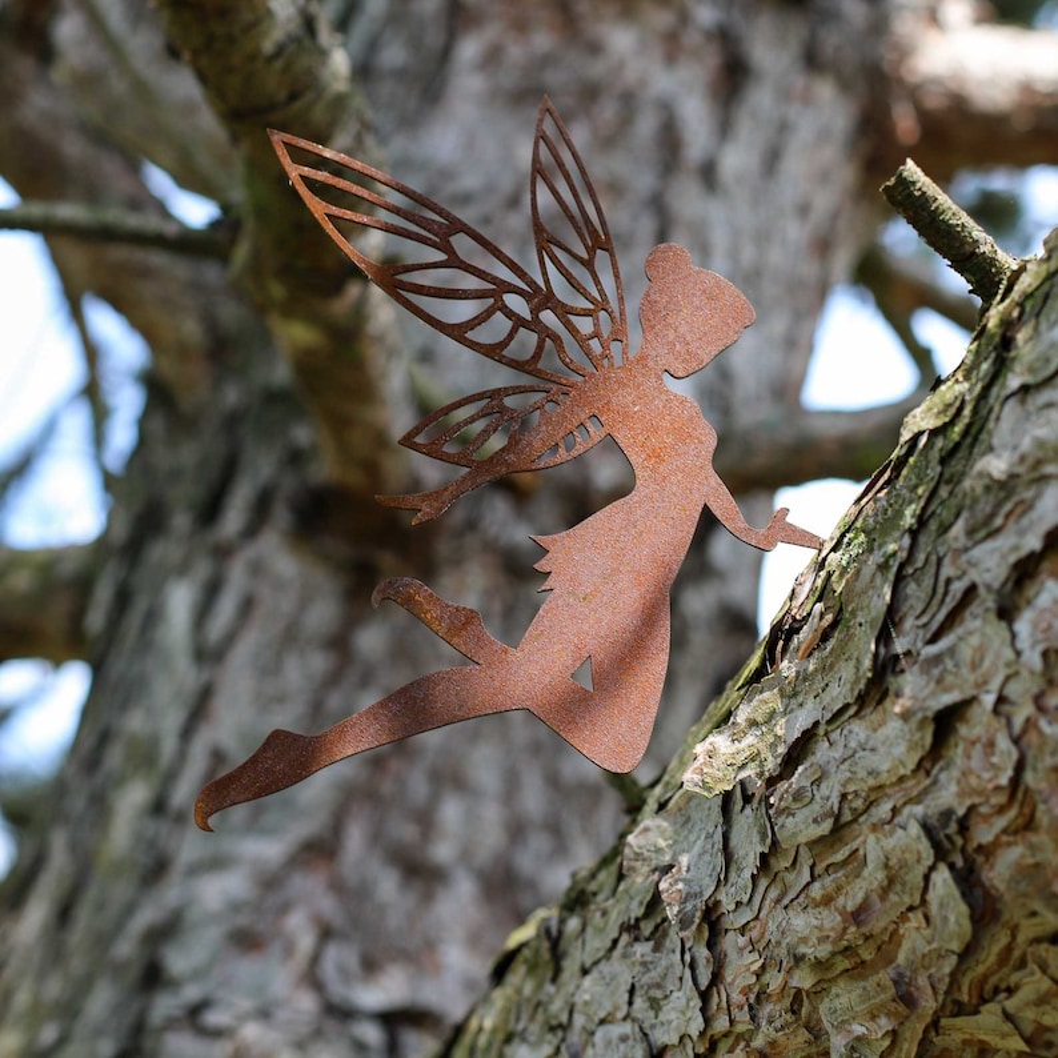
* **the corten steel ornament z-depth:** 57.0cm.
